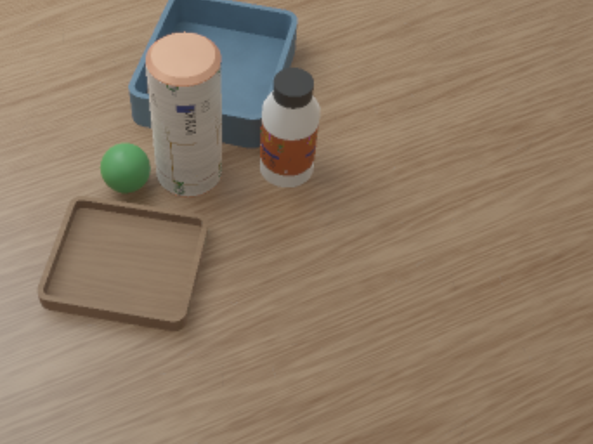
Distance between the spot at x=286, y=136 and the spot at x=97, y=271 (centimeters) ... 17.4 centimeters
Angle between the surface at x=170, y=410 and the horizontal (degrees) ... 0°
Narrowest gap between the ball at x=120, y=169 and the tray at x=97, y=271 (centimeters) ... 0.9 centimeters
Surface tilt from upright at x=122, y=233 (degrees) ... 90°
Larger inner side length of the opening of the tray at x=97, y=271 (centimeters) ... 10.1 centimeters
